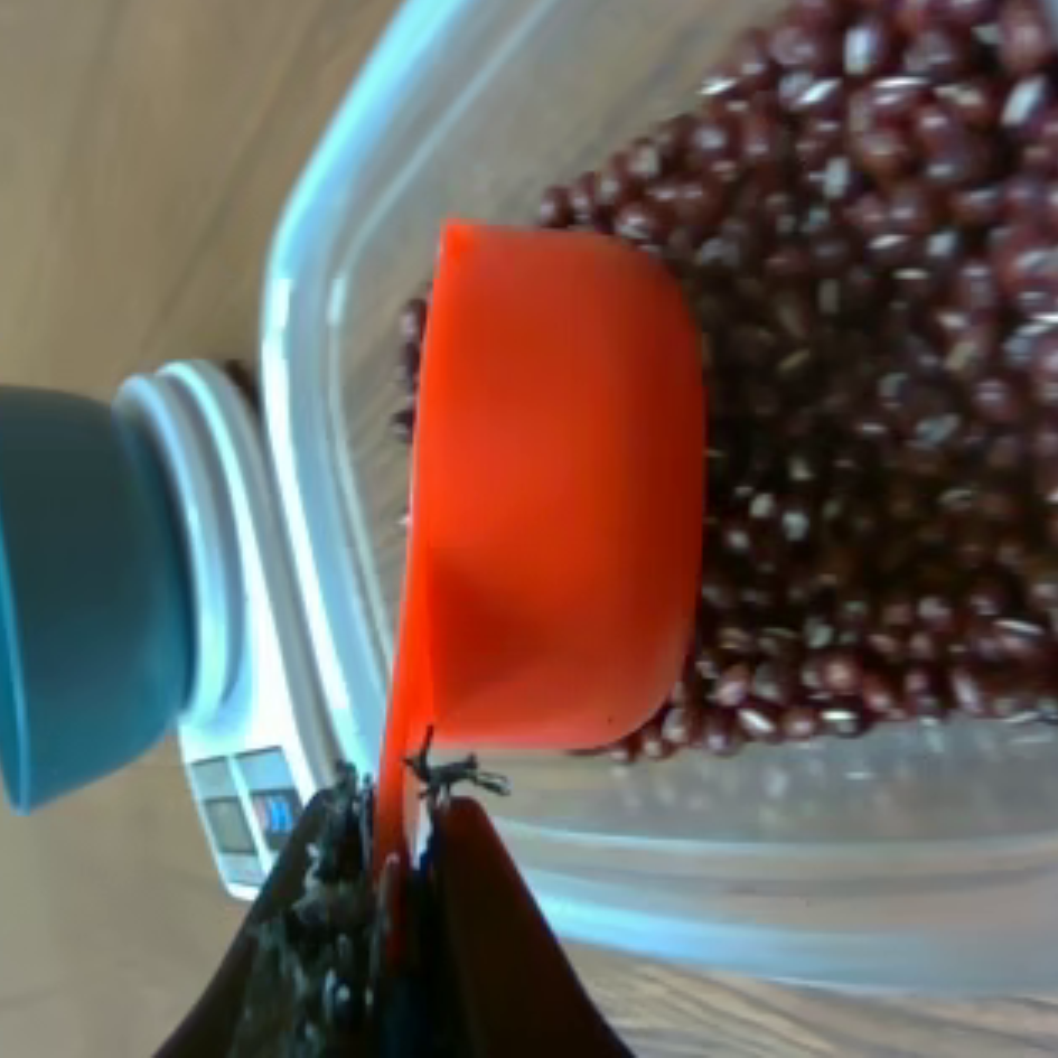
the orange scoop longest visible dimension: 6 cm
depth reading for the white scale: 40 cm
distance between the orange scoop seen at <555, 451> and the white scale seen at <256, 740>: 32 cm
